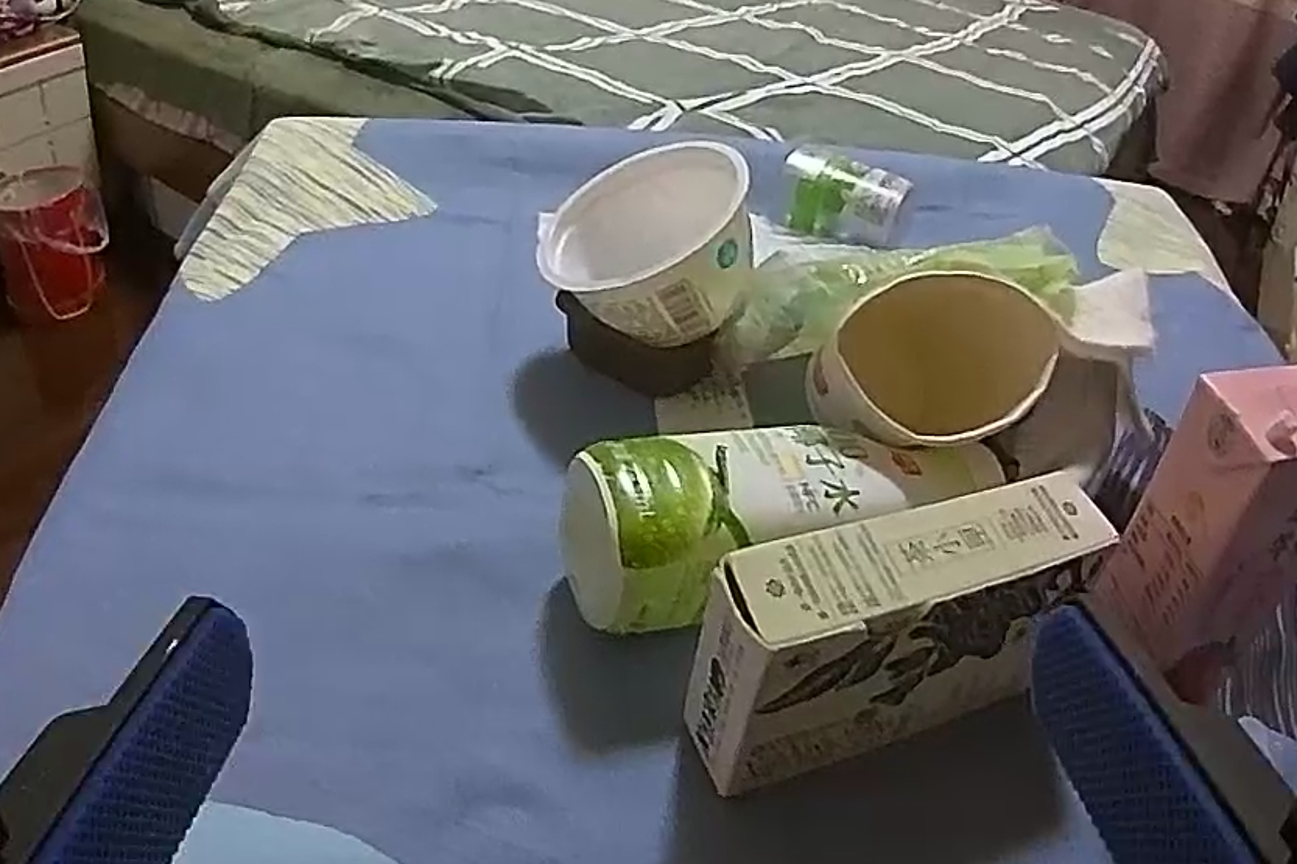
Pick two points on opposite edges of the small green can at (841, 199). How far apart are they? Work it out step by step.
Real size ≈ 6.1 cm
Edges: (790, 191), (901, 209)
Apparent size = sqrt((901 - 790)^2 + (209 - 191)^2) = 112 px
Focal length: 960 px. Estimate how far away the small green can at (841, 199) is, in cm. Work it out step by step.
Depth = focal length * real size / apparent size = 960 * 6.1 / 112 = 52.3 cm
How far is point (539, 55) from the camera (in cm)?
139.2
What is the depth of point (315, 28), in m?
1.52
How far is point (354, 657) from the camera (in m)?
0.28
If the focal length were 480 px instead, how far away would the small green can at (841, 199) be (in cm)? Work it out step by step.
Depth = focal length * real size / apparent size = 480 * 6.1 / 112 = 26.1 cm
